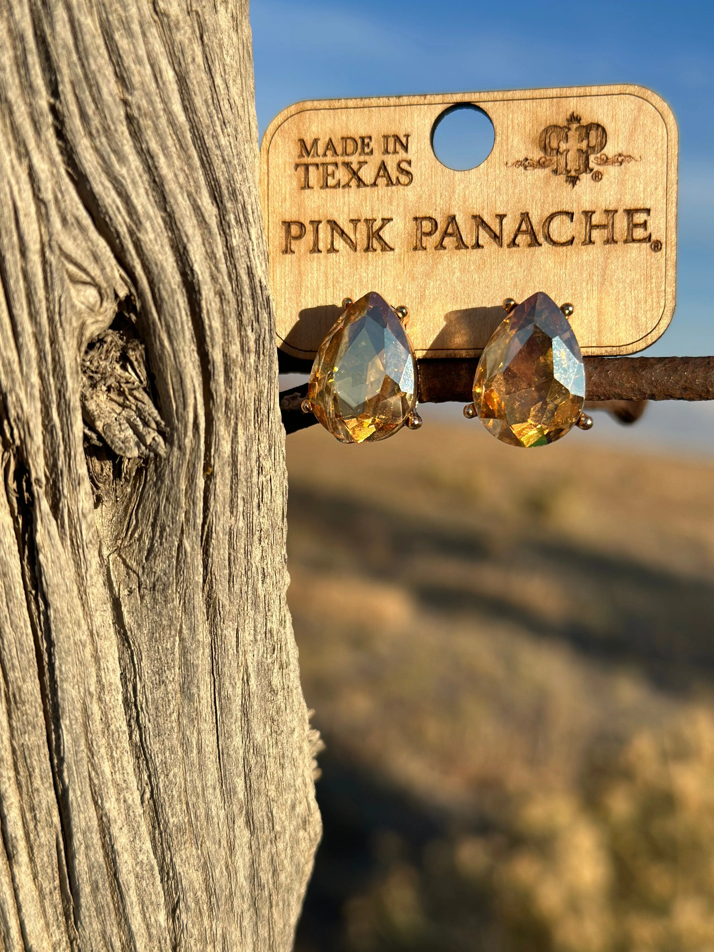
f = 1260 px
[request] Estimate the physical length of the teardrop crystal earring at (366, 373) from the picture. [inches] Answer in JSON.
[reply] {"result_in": 0.9}
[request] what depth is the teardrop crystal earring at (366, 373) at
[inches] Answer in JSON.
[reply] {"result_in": 7.6}
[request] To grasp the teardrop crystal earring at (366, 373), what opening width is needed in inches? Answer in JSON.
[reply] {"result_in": 0.6}
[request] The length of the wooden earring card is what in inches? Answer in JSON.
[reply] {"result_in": 2.6}
